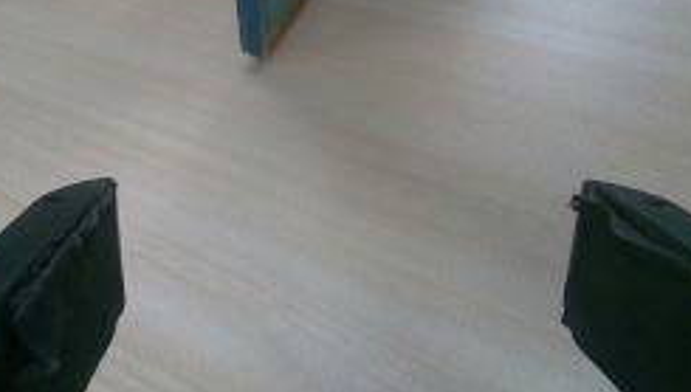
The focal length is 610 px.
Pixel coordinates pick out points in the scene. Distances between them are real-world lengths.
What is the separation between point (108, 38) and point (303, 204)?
109 mm

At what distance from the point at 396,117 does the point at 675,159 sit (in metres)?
0.076

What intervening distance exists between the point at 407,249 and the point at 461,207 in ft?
0.064

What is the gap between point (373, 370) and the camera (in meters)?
0.143

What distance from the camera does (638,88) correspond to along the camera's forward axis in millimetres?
188

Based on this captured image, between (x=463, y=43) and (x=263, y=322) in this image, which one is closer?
(x=263, y=322)

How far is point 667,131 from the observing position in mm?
178

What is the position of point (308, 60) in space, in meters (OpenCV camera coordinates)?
(-0.013, -0.045, 0.204)

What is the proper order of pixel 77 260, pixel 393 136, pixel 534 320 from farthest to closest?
1. pixel 393 136
2. pixel 534 320
3. pixel 77 260

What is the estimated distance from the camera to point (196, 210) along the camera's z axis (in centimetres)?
17.1

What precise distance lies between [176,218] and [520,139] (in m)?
0.100

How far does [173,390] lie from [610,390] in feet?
0.317

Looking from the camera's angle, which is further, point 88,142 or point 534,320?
point 88,142

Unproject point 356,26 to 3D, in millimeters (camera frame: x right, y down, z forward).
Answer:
(4, -59, 212)

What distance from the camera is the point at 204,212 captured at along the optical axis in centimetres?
17.0

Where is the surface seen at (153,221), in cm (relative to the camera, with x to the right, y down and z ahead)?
(-5.4, 0.7, 16.9)

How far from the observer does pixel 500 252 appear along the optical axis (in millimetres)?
159

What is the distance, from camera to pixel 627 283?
0.087 metres

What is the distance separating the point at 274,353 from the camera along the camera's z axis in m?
0.146

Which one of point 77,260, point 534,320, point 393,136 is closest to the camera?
point 77,260

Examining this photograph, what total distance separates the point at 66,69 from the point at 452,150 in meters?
0.138

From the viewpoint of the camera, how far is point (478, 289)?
0.504 feet

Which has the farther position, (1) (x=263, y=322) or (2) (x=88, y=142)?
(2) (x=88, y=142)
